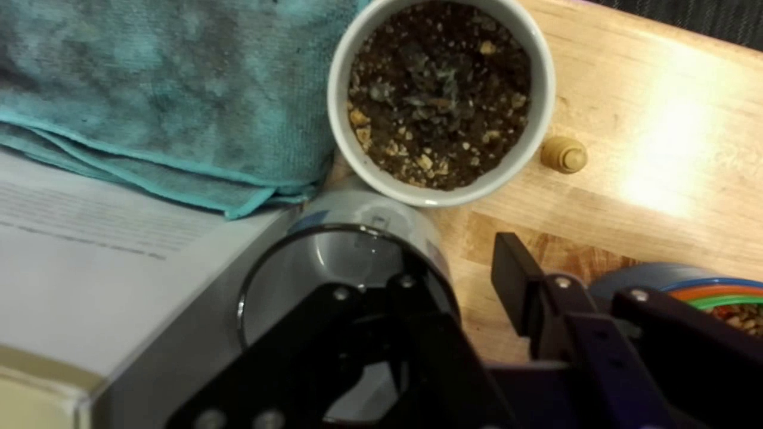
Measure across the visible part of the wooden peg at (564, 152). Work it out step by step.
Real size ≈ 1.5 cm
Edge pixels: (559, 171), (569, 137)
Apparent size = sqrt((569 - 559)^2 + (171 - 137)^2) = 35 px
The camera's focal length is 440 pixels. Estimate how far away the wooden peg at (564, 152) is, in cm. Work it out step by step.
Depth = focal length * real size / apparent size = 440 * 1.5 / 35 = 18.9 cm
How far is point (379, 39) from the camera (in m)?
0.170
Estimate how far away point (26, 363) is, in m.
0.085
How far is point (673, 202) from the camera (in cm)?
20.6
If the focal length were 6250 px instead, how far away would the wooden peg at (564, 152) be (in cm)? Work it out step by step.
Depth = focal length * real size / apparent size = 6250 * 1.5 / 35 = 267.9 cm
